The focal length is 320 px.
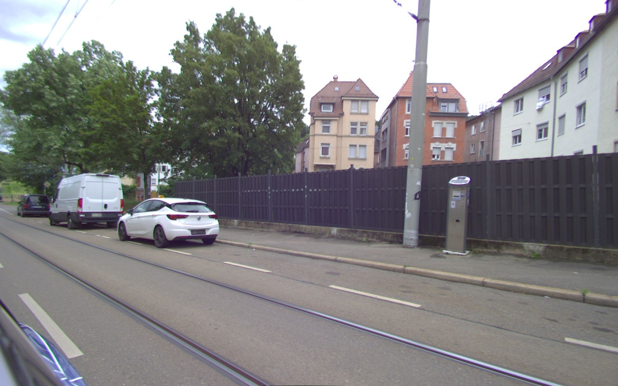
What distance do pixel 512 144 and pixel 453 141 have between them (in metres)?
13.2

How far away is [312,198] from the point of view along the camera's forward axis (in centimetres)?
1094

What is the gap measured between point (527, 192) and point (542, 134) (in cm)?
2384

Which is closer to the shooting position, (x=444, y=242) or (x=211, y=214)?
(x=444, y=242)

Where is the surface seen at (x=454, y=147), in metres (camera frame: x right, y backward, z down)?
(20.13, -42.83, -5.71)

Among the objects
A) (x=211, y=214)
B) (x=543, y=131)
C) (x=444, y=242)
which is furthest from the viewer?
(x=543, y=131)

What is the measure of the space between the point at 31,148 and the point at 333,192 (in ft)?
96.3

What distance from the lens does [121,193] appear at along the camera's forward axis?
16164mm

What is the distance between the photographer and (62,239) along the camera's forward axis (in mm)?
11516

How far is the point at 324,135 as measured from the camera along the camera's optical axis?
43.4 metres

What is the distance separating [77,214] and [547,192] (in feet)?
57.1

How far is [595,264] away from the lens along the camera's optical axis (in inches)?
234

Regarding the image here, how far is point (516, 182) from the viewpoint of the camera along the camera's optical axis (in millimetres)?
7106

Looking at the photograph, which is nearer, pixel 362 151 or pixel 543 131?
pixel 543 131

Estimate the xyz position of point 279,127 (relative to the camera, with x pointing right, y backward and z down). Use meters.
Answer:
(-1.65, -21.75, -4.22)

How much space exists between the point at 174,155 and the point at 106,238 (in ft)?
52.7

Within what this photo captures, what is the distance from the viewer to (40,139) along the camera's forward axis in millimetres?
27454

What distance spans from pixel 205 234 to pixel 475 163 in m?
7.48

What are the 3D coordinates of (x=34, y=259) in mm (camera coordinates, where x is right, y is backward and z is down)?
(-6560, -7823, 1598)

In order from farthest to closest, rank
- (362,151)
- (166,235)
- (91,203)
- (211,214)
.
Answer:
(362,151) > (91,203) > (211,214) > (166,235)

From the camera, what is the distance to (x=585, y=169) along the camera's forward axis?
6.34 meters

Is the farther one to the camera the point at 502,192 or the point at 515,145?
the point at 515,145

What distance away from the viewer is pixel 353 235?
9794mm
